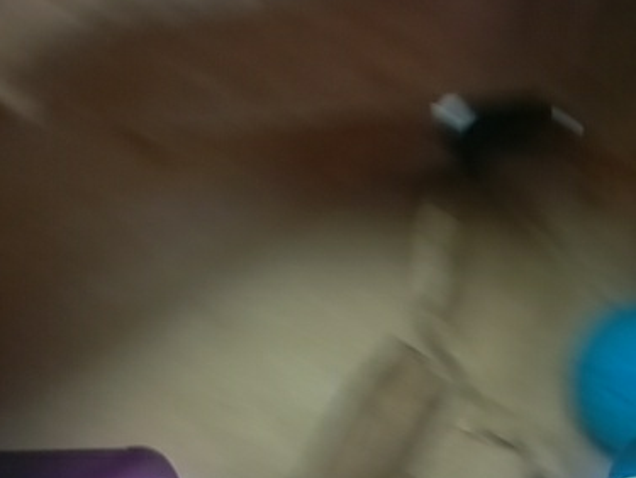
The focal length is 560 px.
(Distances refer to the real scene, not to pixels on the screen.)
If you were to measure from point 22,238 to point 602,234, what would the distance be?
0.510 feet

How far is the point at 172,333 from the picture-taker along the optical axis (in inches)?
6.20

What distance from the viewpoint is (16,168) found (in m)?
0.11

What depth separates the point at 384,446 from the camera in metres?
0.14

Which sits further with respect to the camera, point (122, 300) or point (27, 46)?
point (122, 300)

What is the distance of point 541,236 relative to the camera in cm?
16.9

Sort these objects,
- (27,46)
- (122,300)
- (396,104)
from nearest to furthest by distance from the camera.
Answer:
(27,46) < (396,104) < (122,300)

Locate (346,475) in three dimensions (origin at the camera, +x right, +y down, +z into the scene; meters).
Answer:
(0.006, 0.057, 0.131)

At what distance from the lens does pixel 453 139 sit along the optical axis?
17.7cm

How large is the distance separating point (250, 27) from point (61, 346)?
9.9 centimetres

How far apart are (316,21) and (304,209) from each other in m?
0.08

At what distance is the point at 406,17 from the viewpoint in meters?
0.10

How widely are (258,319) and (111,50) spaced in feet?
0.28

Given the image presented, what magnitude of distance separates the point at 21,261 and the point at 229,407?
0.06 m

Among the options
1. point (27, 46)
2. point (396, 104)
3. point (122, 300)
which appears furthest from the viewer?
point (122, 300)

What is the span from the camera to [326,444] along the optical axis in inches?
5.57

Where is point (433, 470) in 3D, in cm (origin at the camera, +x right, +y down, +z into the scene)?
(3.0, 6.1, 14.2)

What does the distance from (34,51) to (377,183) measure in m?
0.11

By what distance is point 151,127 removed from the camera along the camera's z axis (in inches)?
4.77

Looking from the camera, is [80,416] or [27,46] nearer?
[27,46]

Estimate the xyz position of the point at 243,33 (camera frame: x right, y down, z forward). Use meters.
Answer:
(-0.013, -0.035, 0.098)

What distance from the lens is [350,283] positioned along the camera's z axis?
6.58 inches

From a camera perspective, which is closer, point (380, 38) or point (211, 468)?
point (380, 38)
